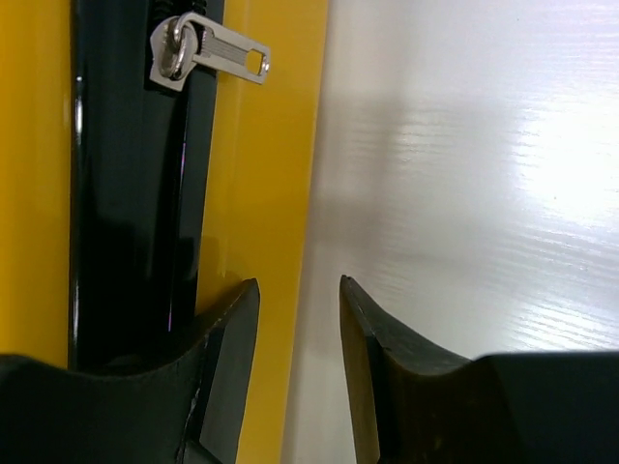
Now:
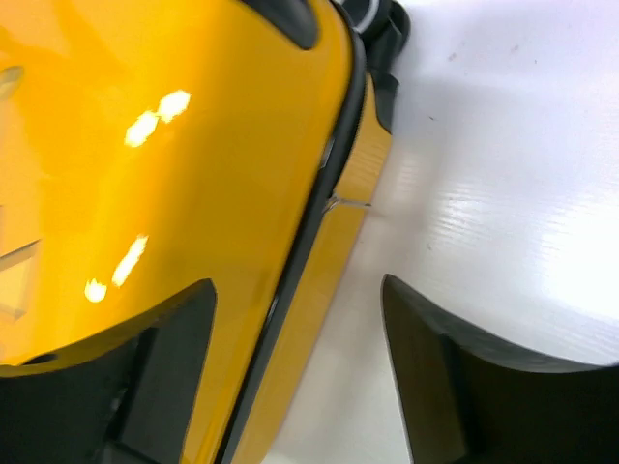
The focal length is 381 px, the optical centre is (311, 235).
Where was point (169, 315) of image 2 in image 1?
on the gripper
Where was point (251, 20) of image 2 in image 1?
out of view
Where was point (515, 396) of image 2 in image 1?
on the gripper
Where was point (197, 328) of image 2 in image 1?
on the gripper
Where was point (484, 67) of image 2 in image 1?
out of view
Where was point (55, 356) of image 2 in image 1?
on the gripper
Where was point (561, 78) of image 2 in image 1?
out of view
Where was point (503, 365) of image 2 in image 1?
on the gripper
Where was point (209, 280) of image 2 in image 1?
on the gripper
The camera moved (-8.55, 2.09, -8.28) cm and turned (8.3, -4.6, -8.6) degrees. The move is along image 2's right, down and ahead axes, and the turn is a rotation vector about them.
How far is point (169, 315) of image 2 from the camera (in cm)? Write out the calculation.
Same point in image 1: it moves with the camera, so can't triangulate
Estimated depth ≈ 10.1 cm
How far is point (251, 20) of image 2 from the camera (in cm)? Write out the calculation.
Same point in image 1: out of view, so can't triangulate
Estimated depth ≈ 14.1 cm
